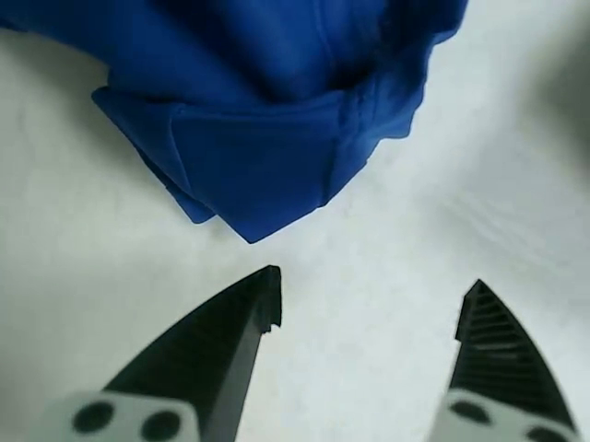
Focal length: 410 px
From where this photo was taken, how far away is the surface at [137, 172]? A rough figure will do. Reply in plain English.
About 160 millimetres from the camera.
At what distance from the camera does the surface at [428, 234] appear? A rough figure will do. Reply in plain English.
I'd say 174 millimetres.
Is the gap between the camera and the surface at [520, 279] smaller than 400 millimetres? Write 1 for yes and 0 for no.
1
Is the surface at [483, 354] nearer the camera than the surface at [383, 383] is? Write 1 for yes and 0 for no.
1
What depth does the camera see the surface at [40, 55] at? A rough figure will do. Reply in plain English.
Depth: 151 millimetres.
how far away is the surface at [483, 354] from the surface at [40, 55]
A rough figure will do. Reply in plain English.
The distance is about 173 millimetres.
Tell me the distance from the viewpoint to the surface at [99, 368]. A rough figure will do. Reply in plain English.
170 millimetres from the camera.
Distance from the surface at [428, 234] to the surface at [99, 368]? A rough figure will do. Reply in plain English.
Just about 146 millimetres.
